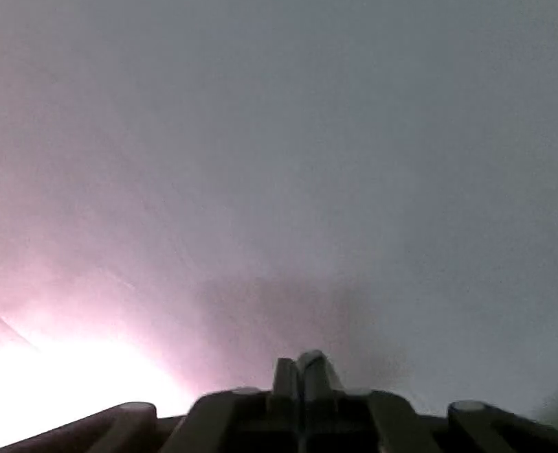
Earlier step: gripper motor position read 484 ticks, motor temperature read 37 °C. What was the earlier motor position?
The gripper motor position was 484 ticks.
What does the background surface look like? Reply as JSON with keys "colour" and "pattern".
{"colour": "grey with a pinkish tint", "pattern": "plain"}
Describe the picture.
A dark gripper shows along the bottom edge against a plain greyish surface, with a bright pinkish-white glare at the lower left.
Tell me the distance from the viewpoint to the point at pixel <260, 74>. (Unit: metres) Tell me briefly.
Close to 0.22 m.
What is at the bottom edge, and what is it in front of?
A dark gripper is in front of a plain, pale grey surface.
